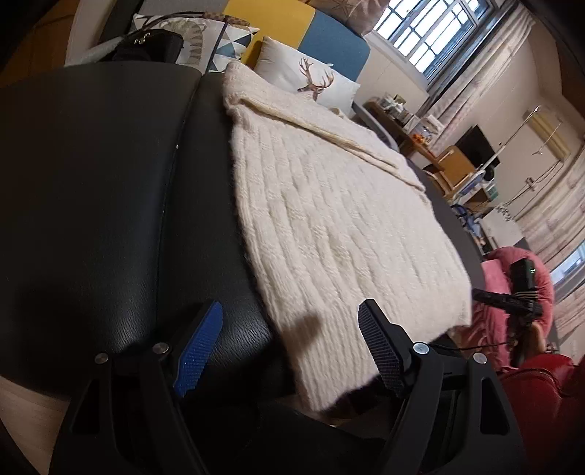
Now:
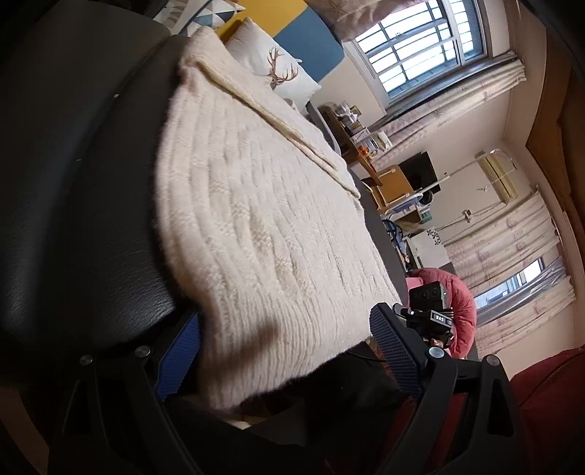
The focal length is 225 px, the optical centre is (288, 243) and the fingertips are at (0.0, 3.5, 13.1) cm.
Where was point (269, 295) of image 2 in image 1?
[348, 306]
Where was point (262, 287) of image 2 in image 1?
[342, 301]
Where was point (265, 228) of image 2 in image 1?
[342, 244]
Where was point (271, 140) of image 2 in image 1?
[331, 156]
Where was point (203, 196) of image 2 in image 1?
[285, 226]
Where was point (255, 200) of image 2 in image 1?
[329, 220]
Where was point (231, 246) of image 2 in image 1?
[315, 269]
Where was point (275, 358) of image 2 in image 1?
[359, 358]
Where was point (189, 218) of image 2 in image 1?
[276, 251]
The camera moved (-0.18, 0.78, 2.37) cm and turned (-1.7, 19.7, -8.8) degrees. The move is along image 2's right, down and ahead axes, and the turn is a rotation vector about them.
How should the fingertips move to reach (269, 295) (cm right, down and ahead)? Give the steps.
In image 1: (348, 306)
Lens distortion: small
Without the rotation = (348, 306) rotated by (1.7, -19.7, 8.8) degrees = (260, 300)
Parallax in x = 260 - 269 = -9 px, too small to triangulate
Depth ≈ 14.2 cm
Right of the camera = (x - centre x) * depth / focal length = (269 - 288) * 14.2 / 225 = -1.2 cm
Down from the camera = (y - centre y) * depth / focal length = (295 - 243) * 14.2 / 225 = 3.3 cm
Offset = (right, down, depth) - fingertips = (-1.2, 3.3, 14.2) - (0.0, 3.5, 13.1) = (-1.2, -0.2, 1.1) cm
Is that point where the fingertips would close? maybe
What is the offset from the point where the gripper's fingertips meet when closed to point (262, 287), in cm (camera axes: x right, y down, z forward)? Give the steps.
In image 1: (342, 301)
Lens distortion: small
Without the rotation = (342, 301) rotated by (1.7, -19.7, 8.8) degrees = (255, 295)
Parallax in y = 295 - 287 = 8 px, too small to triangulate
Depth ≈ 14.2 cm
Right of the camera = (x - centre x) * depth / focal length = (262 - 288) * 14.2 / 225 = -1.6 cm
Down from the camera = (y - centre y) * depth / focal length = (287 - 243) * 14.2 / 225 = 2.8 cm
Offset = (right, down, depth) - fingertips = (-1.6, 2.8, 14.2) - (0.0, 3.5, 13.1) = (-1.6, -0.7, 1.1) cm
Is that point where the fingertips would close? maybe
